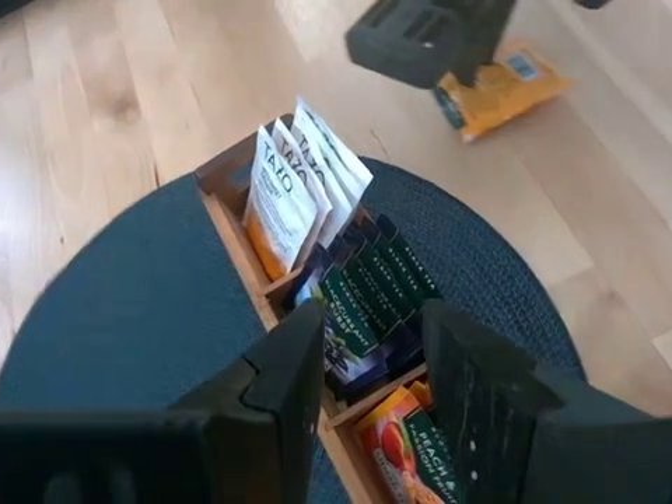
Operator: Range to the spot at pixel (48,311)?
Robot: 33.2 cm
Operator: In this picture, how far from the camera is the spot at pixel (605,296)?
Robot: 25.6 cm
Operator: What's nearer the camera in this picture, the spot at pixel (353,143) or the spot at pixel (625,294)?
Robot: the spot at pixel (625,294)
